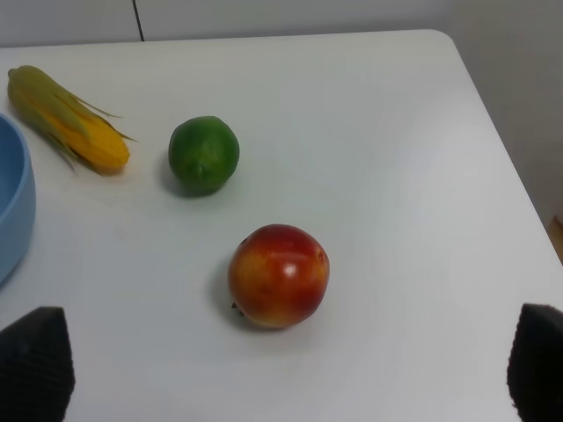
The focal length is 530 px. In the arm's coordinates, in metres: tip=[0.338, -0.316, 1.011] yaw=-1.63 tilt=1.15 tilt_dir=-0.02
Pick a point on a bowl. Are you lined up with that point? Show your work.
Bowl: at (18, 195)
Going straight down, the gripper lands: below the image
Gap right in the image ≈ -0.199 m
Gap up in the image ≈ 0.219 m
Image right, in the arm's axes = (cos(yaw), sin(yaw)) = (cos(-1.63), sin(-1.63)) = (-0.059, -0.998)
Image up, in the arm's axes = (-sin(yaw), cos(yaw)) = (0.998, -0.059)
Move = gap right × image right + gap up × image up = -0.199 × (-0.059, -0.998) + 0.219 × (0.998, -0.059) = (0.230, 0.186) m
New position = tip + move = (0.338, -0.316) + (0.230, 0.186) = (0.568, -0.130) m
Length of the move = √(0.230² + 0.186²) = 0.296 m
Lined up (within 0.02 m)? 0.296 ≥ 0.02, so no
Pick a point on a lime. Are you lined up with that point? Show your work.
Lime: at (204, 151)
Going straight down, the gripper lands: below the image
Gap right in the image ≈ -0.078 m
Gap up in the image ≈ 0.305 m
Image right, in the arm's axes = (cos(yaw), sin(yaw)) = (cos(-1.63), sin(-1.63)) = (-0.059, -0.998)
Image up, in the arm's axes = (-sin(yaw), cos(yaw)) = (0.998, -0.059)
Move = gap right × image right + gap up × image up = -0.078 × (-0.059, -0.998) + 0.305 × (0.998, -0.059) = (0.309, 0.060) m
New position = tip + move = (0.338, -0.316) + (0.309, 0.060) = (0.647, -0.256) m
Length of the move = √(0.309² + 0.060²) = 0.315 m
Lined up (within 0.02 m)? 0.315 ≥ 0.02, so no
